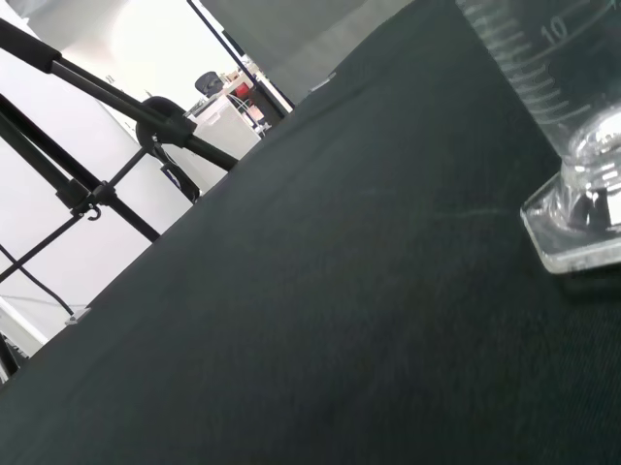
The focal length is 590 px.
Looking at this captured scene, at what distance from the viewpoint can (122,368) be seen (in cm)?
32.0

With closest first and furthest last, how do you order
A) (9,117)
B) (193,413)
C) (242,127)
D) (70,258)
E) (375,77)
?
1. (193,413)
2. (375,77)
3. (9,117)
4. (70,258)
5. (242,127)

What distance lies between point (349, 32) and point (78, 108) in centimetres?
119.0

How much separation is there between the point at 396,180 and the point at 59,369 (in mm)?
292

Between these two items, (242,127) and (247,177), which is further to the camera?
(242,127)

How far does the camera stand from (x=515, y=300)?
142mm

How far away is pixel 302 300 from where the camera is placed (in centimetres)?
22.9

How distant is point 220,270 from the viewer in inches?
13.70

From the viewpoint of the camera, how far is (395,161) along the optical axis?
0.29m

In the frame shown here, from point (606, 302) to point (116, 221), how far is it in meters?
2.43

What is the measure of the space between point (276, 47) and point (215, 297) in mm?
1964

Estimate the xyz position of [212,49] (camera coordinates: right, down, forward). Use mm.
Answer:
(-1169, -2149, 6949)

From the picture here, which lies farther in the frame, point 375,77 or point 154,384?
point 375,77

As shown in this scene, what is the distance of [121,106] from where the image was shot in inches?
28.25

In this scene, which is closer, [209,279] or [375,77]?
[209,279]

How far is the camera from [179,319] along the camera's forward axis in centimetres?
32.4

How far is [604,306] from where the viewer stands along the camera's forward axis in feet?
0.40

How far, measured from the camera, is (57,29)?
22.619 feet

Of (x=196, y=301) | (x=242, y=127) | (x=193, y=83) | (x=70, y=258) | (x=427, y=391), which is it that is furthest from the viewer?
(x=193, y=83)

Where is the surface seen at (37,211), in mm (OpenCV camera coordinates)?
(-972, -77, 2107)

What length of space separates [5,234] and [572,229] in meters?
2.16

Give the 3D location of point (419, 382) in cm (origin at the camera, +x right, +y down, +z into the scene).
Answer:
(2.5, 3.5, 14.1)

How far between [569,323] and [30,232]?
2197 mm
